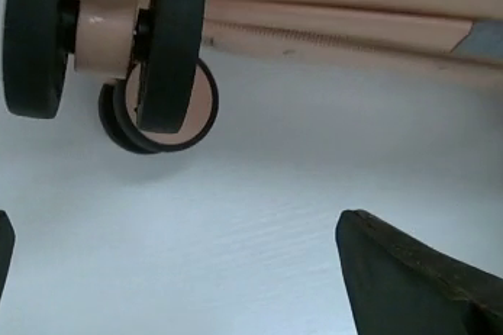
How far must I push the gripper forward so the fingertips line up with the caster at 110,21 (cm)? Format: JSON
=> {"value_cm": 5}
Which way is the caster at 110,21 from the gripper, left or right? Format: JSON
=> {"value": "left"}
